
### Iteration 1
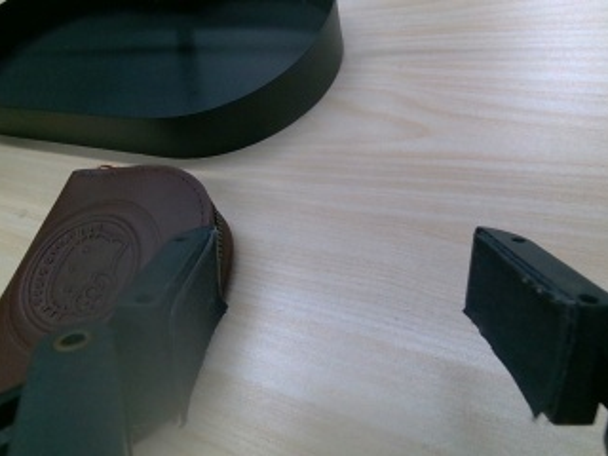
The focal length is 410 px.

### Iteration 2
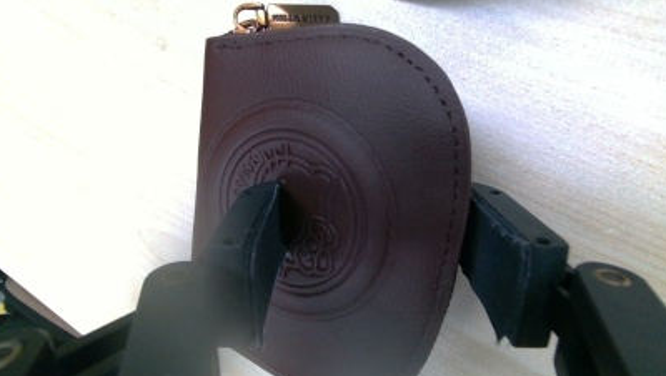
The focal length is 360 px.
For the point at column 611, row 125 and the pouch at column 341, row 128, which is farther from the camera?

the point at column 611, row 125

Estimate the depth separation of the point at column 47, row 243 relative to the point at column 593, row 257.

3.1 in

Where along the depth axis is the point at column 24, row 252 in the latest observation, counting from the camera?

7.5 in

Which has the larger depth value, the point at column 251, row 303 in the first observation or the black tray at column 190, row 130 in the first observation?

the black tray at column 190, row 130 in the first observation

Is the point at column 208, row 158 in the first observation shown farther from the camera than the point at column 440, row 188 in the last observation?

yes

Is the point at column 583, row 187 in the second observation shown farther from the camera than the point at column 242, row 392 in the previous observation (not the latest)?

no

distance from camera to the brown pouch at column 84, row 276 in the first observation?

6.1 in

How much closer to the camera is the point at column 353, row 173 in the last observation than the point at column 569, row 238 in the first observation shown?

2.8 in

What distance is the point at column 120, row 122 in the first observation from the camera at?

8.4 in

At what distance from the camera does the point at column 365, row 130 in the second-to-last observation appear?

8.1 in

